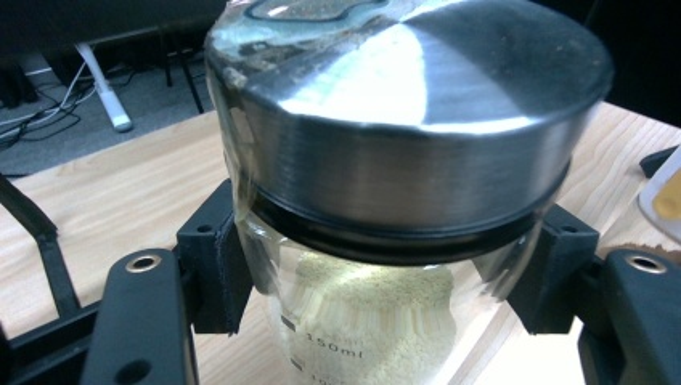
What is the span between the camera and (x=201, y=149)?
352 millimetres

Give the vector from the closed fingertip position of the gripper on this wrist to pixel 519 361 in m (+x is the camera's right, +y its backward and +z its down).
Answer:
(0.099, -0.096, 0.095)

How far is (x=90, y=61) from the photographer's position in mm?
1481

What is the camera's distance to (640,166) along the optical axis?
1.080 feet

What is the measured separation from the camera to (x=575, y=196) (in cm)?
30.4

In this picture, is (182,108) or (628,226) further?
(182,108)

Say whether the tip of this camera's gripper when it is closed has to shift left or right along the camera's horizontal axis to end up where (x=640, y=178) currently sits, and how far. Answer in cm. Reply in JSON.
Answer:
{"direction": "right", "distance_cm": 26.7}

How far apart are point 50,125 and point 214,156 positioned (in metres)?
1.56

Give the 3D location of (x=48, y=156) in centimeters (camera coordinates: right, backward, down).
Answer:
(-109.2, -129.3, -13.7)

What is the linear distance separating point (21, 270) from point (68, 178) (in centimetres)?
9.4

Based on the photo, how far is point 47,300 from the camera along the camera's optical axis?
0.24m

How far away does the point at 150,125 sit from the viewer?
4.689 feet

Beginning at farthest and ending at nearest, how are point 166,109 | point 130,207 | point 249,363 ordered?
point 166,109, point 130,207, point 249,363

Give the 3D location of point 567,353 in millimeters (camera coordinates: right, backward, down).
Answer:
(140, -213, 99)

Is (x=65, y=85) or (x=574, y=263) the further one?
(x=65, y=85)

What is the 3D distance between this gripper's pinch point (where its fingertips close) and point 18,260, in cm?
29.7

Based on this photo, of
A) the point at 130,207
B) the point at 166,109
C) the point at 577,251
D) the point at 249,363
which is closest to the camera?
the point at 577,251

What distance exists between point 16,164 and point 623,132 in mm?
1725

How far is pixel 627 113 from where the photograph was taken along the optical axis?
1.343ft

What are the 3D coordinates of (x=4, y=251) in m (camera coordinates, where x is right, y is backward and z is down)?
(-0.261, -0.268, 0.045)

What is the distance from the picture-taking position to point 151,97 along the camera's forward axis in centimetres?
160.7

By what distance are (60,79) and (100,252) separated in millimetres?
1880

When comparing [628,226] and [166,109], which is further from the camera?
[166,109]

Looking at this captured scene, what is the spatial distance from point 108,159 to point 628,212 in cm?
47.3

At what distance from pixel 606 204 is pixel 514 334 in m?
0.16

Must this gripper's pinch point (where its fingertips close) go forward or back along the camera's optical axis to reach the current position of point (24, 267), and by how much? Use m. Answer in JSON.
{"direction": "forward", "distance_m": 0.144}

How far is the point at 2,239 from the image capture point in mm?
276
